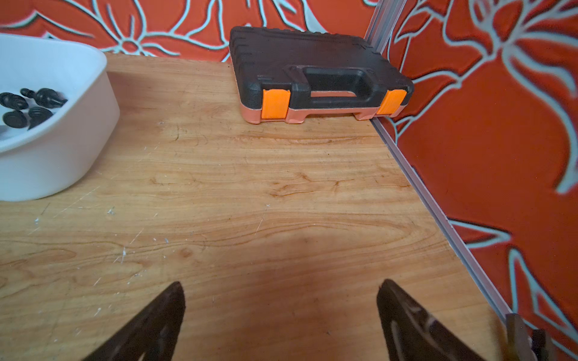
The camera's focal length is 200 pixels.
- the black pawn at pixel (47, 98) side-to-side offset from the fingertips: left 11 in
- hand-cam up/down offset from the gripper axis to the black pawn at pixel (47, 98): up 2 in
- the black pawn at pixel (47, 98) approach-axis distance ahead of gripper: 7 in
